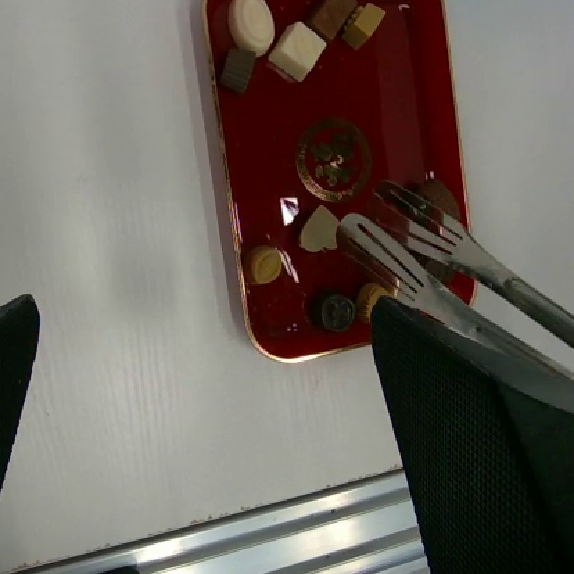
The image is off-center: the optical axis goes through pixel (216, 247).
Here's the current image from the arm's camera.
Find the cream square in the camera frame (x right, y down, z forward) and report its coordinates in centimetres. Answer: [5.0, -12.0, 33.2]
Relative to the camera, what is the 3D location of the cream heart? Give three values in centimetres along the axes x right, y down, z forward. Answer: [6.6, -1.2, 34.2]
